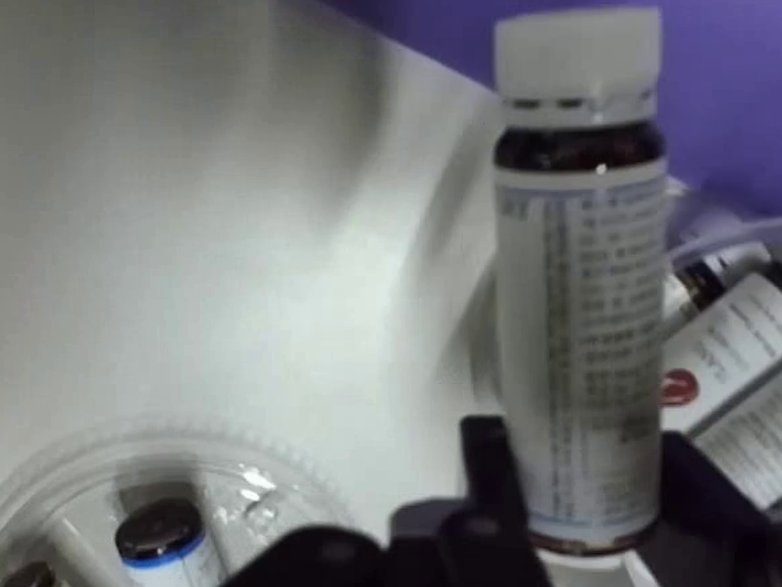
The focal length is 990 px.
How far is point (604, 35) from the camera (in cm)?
13.5
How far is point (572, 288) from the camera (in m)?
0.146
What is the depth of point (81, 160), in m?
0.242
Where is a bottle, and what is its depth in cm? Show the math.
Pixel: (581, 291)
Edges: (578, 555), (584, 10)
Size in the image = √((584 − 578)² + (555 − 10)²) = 545 px
Actual size ≈ 8.1 cm
Distance from the camera = focal length × actual size / size in the image = 990 × 8.1 / 545 = 14.7 cm
